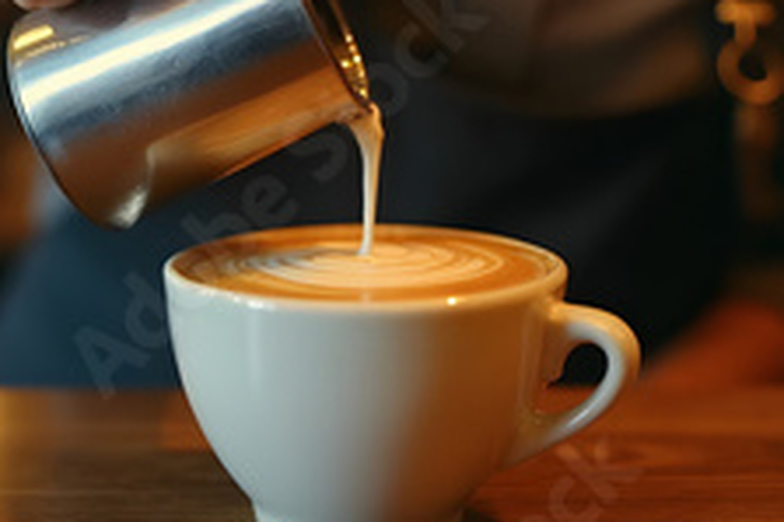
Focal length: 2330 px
### what depth is the stainless steel milk pitcher near <187, 68> at
A) 704 millimetres
B) 321 millimetres
A

### Is the white ceramic cup near <379, 383> nearer the camera than the surface at <663, 285> is?
A) Yes
B) No
A

### What's the camera-distance offset of the surface at <435, 127> beyond the surface at <267, 71>?
A) 136 millimetres
B) 295 millimetres
B

### i need the depth for the surface at <670, 285>
A) 2648 millimetres
B) 1662 millimetres
C) 1043 millimetres
C

### Could you work out the distance between the white ceramic cup near <379, 383> and the stainless steel milk pitcher near <187, 68>?
A) 516 millimetres
B) 194 millimetres
C) 316 millimetres
D) 119 millimetres
D

